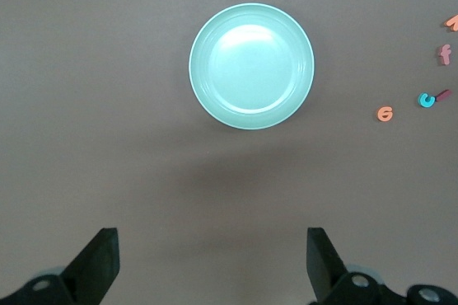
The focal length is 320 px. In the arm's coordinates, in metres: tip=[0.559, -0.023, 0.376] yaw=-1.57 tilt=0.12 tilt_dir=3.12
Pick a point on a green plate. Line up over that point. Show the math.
Green plate: pixel (252, 66)
Where the gripper would land: (228, 105)
Error right in the image ~ 0.040 m
Error up in the image ~ 0.064 m
Image right, in the arm's axes = (cos(yaw), sin(yaw)) = (cos(-1.57), sin(-1.57)) = (0.001, -1.000)
Image up, in the arm's axes = (-sin(yaw), cos(yaw)) = (1.000, 0.001)
Move = error right * image right + error up * image up = 0.040 * (0.001, -1.000) + 0.064 * (1.000, 0.001) = (0.064, -0.040) m
New position = tip + move = (0.559, -0.023) + (0.064, -0.040) = (0.623, -0.063) m
Length of the move = sqrt(0.064**2 + (-0.040)**2) = 0.075 m
Lined up before the move (within 0.02 m)? 0.075 >= 0.02, so no
